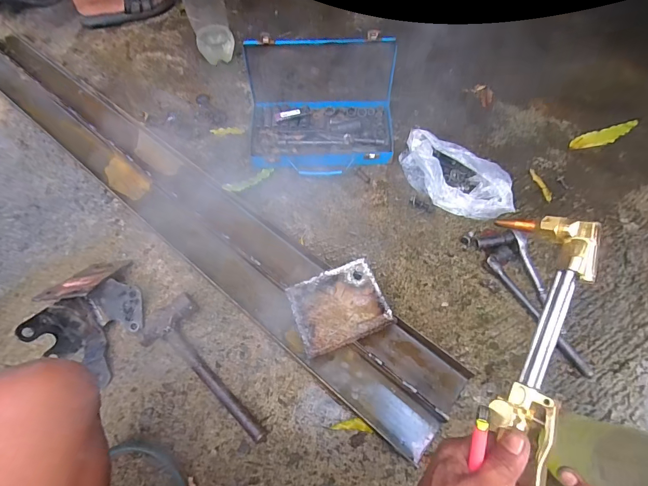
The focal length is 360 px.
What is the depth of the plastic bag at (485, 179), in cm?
72.1
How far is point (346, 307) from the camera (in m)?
0.576
